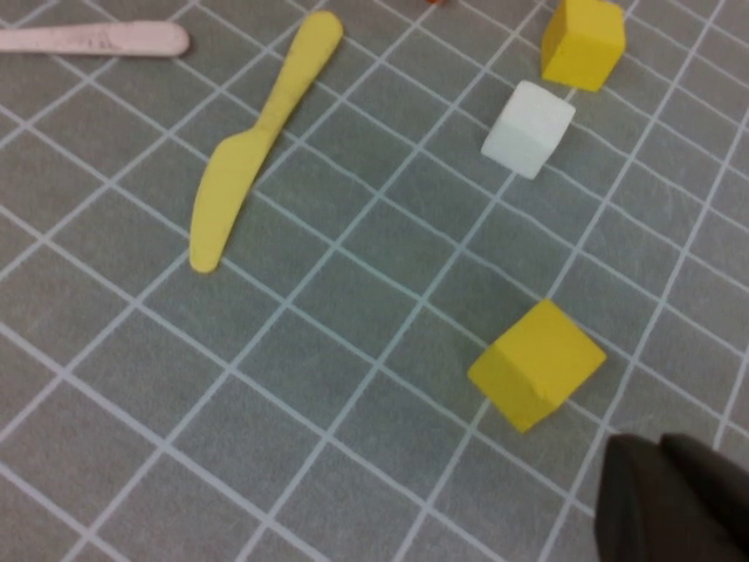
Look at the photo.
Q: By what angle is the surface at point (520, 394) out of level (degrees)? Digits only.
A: 89
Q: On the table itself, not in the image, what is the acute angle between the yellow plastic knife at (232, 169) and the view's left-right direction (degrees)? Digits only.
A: 71
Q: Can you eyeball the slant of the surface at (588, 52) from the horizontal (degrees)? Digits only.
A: 88
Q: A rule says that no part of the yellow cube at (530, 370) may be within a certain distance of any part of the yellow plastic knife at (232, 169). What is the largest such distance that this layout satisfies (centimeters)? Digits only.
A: 11.8
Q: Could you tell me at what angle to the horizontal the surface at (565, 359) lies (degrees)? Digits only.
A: 2
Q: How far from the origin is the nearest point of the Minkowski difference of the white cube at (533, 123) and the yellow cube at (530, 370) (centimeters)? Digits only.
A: 9.6
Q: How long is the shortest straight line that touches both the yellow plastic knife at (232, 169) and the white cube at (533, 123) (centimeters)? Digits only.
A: 9.2
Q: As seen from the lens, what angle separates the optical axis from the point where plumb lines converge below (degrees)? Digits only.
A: 32
